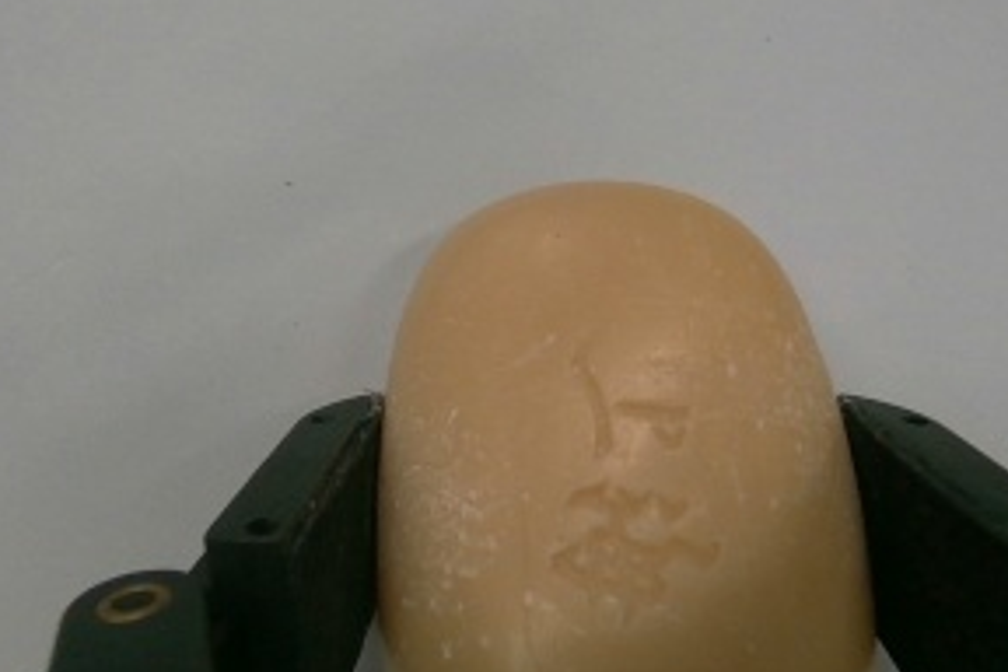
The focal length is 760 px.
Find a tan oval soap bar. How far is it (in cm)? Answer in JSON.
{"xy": [628, 621], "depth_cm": 6.8}
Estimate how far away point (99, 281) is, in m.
0.120
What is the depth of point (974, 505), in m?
0.070
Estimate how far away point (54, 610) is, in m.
0.102
